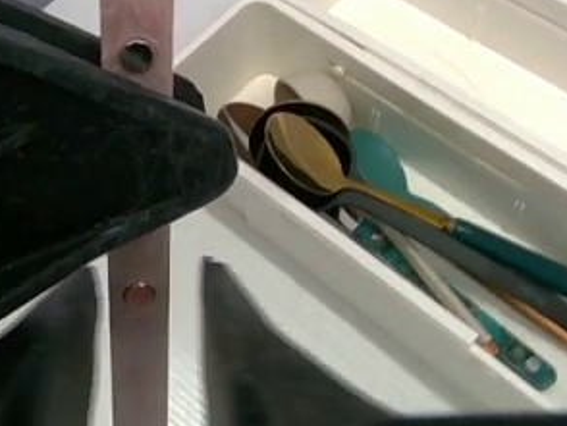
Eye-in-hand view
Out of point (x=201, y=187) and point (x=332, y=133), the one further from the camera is point (x=332, y=133).
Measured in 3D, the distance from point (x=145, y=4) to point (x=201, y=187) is 31 millimeters.
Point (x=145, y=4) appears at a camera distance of 106 millimeters.
